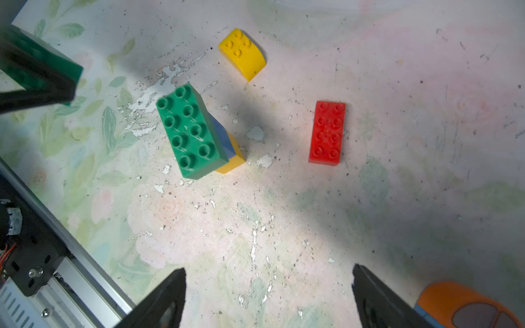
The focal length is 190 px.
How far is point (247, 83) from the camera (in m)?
0.245
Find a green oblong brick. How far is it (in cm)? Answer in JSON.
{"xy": [190, 130], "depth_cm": 13.4}
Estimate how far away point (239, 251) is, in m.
0.217
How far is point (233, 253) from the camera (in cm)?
21.8
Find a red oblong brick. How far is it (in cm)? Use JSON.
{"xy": [326, 132], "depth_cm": 20.2}
